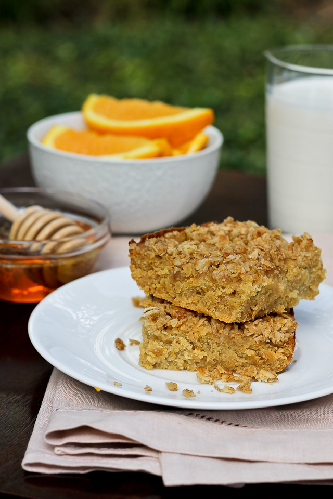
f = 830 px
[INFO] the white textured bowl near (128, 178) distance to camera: 18.7 inches.
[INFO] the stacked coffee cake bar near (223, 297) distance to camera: 13.9 inches.
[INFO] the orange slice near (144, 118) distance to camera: 20.6 inches.
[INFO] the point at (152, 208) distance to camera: 19.2 inches.
